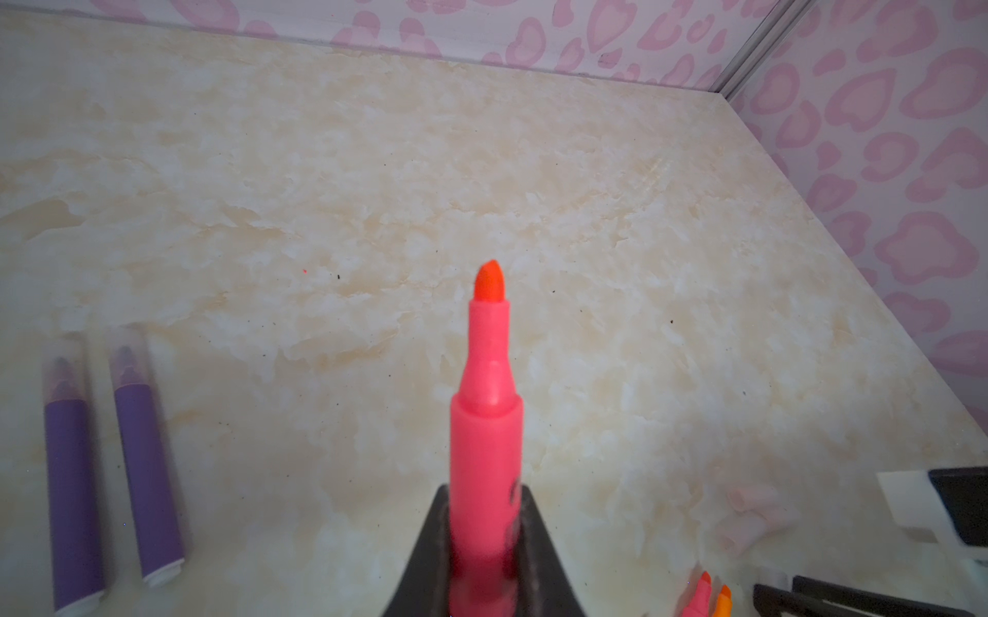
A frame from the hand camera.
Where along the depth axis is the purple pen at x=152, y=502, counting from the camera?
Roughly 177 mm.
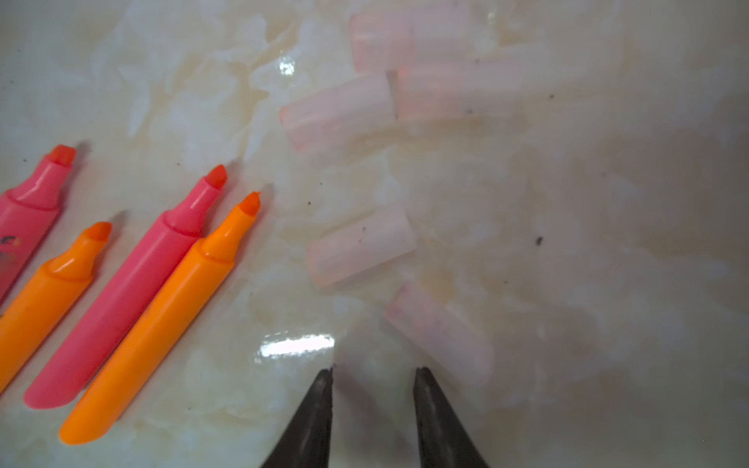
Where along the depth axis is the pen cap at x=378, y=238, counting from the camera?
Roughly 96 mm.
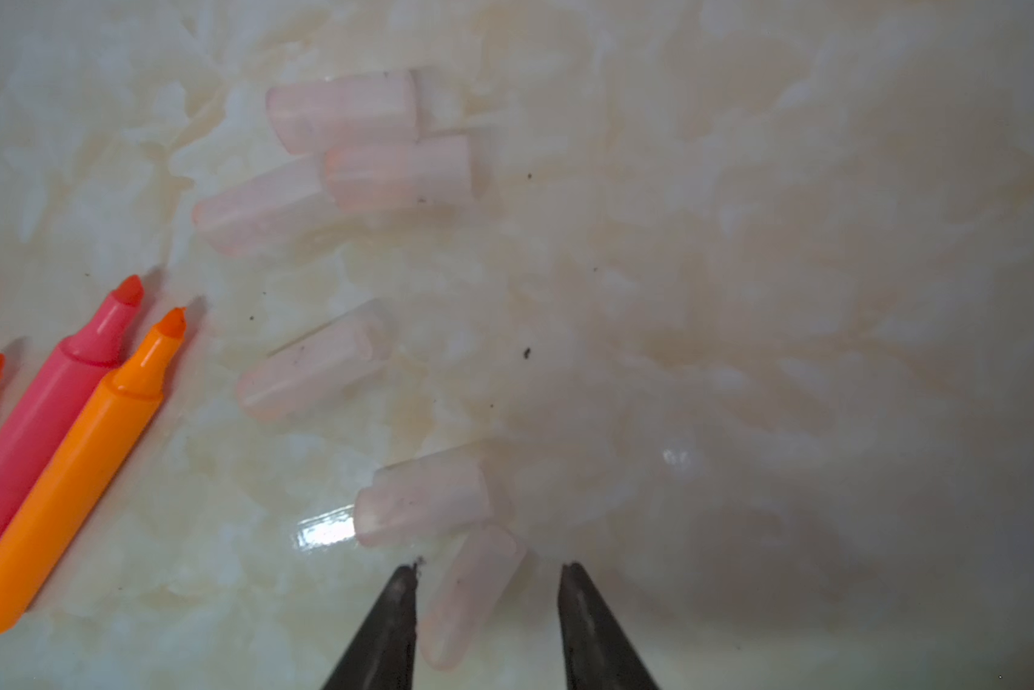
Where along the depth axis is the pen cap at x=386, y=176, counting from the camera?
Roughly 103 mm.
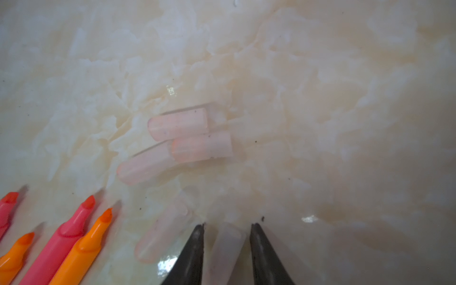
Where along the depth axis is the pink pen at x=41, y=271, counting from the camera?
Roughly 102 mm.
